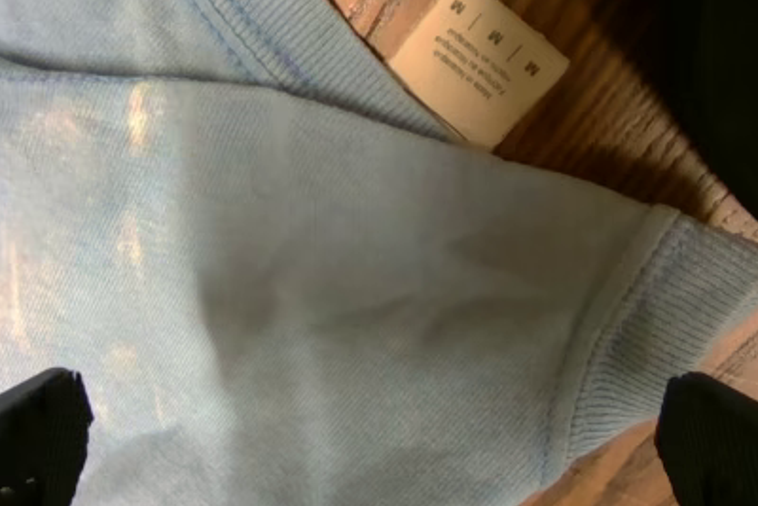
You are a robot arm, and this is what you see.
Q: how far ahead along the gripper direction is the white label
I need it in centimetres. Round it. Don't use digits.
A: four centimetres
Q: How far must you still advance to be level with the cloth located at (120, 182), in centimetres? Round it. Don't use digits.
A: five centimetres
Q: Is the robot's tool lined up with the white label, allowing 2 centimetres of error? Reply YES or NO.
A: NO
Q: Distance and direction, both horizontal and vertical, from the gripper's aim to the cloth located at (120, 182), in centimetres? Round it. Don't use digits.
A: five centimetres to the left / two centimetres up
